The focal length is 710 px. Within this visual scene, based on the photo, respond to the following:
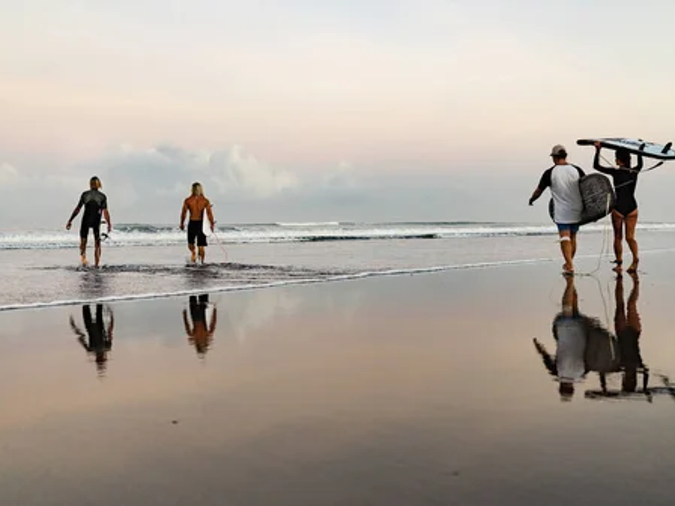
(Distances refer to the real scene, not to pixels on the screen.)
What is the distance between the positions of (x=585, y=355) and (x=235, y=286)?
291 inches

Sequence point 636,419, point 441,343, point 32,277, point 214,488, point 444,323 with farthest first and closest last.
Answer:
point 32,277
point 444,323
point 441,343
point 636,419
point 214,488

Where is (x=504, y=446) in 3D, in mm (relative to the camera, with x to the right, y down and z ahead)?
(774, 900, 3241)

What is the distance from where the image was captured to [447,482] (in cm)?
281

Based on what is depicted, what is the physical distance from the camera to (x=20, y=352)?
20.2 ft

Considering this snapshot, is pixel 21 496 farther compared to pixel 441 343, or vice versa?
pixel 441 343

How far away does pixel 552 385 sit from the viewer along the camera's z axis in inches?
176

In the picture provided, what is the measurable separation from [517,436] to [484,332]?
3.31 metres

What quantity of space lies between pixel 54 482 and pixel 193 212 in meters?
15.4

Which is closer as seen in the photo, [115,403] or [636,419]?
[636,419]

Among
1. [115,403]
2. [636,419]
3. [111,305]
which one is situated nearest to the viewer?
[636,419]

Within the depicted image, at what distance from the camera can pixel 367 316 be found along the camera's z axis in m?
7.94

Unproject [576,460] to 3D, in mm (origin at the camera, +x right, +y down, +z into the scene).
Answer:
(1041, 904, 3026)

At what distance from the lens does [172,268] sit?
16.4m

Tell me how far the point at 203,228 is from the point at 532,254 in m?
9.63

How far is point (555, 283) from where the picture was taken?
38.6ft

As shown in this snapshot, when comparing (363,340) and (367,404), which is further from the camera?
(363,340)

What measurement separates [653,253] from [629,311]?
45.5ft

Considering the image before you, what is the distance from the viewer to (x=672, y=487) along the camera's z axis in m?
2.70

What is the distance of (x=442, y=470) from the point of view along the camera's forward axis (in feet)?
9.64

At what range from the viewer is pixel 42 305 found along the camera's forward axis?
9532 mm

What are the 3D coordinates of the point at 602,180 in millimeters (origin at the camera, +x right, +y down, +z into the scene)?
(4947, -1350, 12966)

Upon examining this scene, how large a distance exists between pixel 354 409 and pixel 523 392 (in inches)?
42.8
